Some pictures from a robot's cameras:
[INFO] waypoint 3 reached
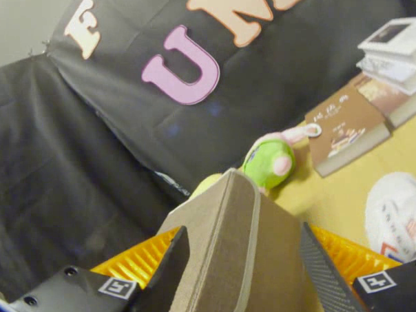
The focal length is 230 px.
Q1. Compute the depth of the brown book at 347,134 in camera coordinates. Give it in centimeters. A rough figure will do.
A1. about 38 centimeters

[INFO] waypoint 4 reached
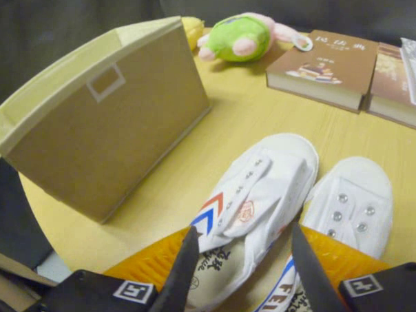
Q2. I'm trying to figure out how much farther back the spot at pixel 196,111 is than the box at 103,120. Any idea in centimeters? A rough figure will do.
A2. about 12 centimeters

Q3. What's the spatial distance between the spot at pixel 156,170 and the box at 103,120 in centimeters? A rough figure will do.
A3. about 12 centimeters

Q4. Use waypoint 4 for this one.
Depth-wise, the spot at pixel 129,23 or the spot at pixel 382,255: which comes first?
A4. the spot at pixel 382,255

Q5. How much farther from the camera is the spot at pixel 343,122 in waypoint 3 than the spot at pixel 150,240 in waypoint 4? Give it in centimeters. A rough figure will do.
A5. 17 centimeters

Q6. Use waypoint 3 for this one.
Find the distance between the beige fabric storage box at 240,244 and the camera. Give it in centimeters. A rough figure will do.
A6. about 22 centimeters

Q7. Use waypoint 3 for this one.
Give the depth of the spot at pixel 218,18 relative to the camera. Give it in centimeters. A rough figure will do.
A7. about 69 centimeters

